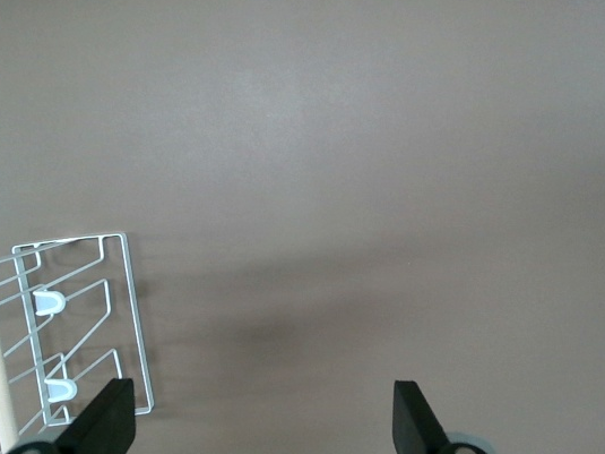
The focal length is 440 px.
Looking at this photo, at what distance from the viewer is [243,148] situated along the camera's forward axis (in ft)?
1.68

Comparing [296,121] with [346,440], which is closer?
[296,121]

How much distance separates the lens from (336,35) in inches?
19.60

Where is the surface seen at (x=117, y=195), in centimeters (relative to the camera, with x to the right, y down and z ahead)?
(-21.9, -3.7, 51.2)

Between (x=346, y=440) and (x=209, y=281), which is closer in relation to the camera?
(x=209, y=281)

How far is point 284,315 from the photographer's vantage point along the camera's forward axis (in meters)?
0.54

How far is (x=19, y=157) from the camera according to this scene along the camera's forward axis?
0.50m

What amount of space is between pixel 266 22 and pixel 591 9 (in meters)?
0.38

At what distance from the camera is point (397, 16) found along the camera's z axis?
0.50 meters

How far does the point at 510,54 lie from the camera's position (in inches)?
20.03

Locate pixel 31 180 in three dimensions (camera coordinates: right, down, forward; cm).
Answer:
(-31.9, -5.5, 50.6)

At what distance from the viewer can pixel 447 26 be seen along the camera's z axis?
0.50 metres

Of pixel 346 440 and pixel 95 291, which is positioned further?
pixel 346 440

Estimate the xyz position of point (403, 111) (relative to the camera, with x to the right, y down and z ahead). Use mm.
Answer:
(117, -135, 512)

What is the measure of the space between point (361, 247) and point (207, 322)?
0.685 ft

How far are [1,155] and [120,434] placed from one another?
490mm

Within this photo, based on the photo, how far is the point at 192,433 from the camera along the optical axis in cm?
55.5

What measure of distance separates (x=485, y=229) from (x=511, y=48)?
213mm

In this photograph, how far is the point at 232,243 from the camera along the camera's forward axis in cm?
52.5

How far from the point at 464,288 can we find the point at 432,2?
338 mm

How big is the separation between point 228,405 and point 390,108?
0.41 meters
